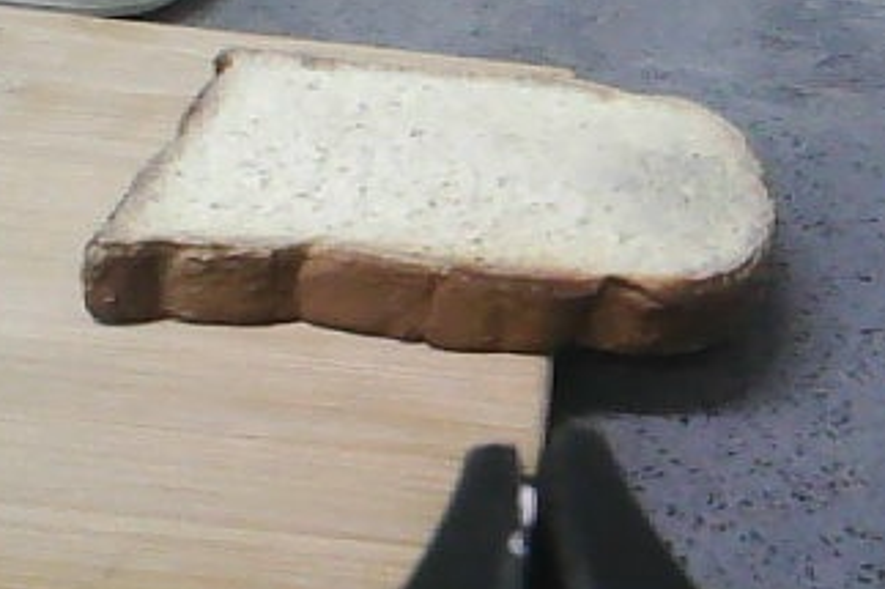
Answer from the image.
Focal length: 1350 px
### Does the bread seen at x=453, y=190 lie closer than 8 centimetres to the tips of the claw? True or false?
false

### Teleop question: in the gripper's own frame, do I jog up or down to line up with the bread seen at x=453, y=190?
down

